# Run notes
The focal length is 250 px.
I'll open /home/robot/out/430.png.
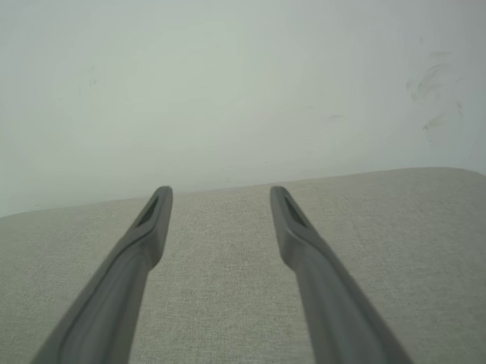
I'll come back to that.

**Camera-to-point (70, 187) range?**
68.7 centimetres

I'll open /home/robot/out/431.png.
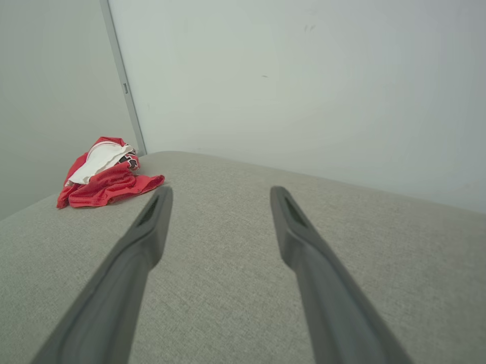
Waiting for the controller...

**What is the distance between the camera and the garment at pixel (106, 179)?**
40.5 centimetres

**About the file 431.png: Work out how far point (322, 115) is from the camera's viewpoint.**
56.1 centimetres

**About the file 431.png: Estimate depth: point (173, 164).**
54.8 centimetres

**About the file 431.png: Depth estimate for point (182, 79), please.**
75.1 centimetres

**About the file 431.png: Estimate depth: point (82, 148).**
82.7 centimetres

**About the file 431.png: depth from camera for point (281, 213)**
9.1 centimetres

